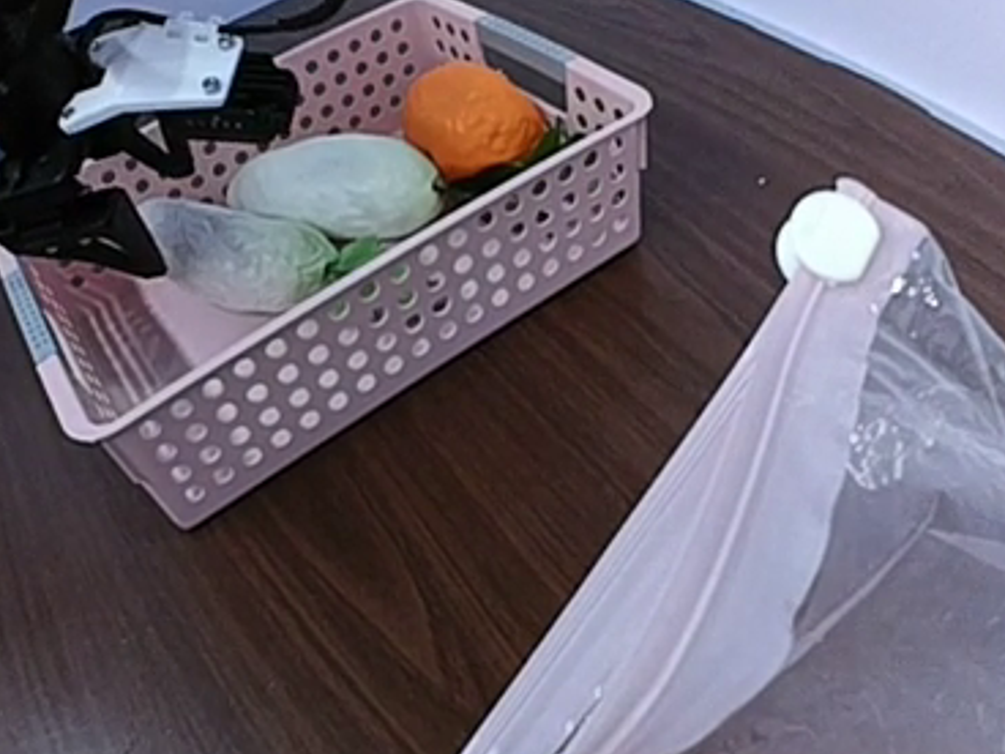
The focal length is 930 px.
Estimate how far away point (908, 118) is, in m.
0.505
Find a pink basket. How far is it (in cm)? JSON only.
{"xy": [203, 397], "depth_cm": 35.3}
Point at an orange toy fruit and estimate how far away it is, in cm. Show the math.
Position in the image: (471, 121)
Endpoints: (432, 160), (509, 83)
Apparent span = sqrt((509 - 432)^2 + (160 - 83)^2) = 109 px
True span: about 5.7 cm
Depth = focal length * true span / apparent span = 930 * 5.7 / 109 = 48.6 cm
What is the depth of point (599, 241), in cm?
44.3
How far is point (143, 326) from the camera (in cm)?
49.4
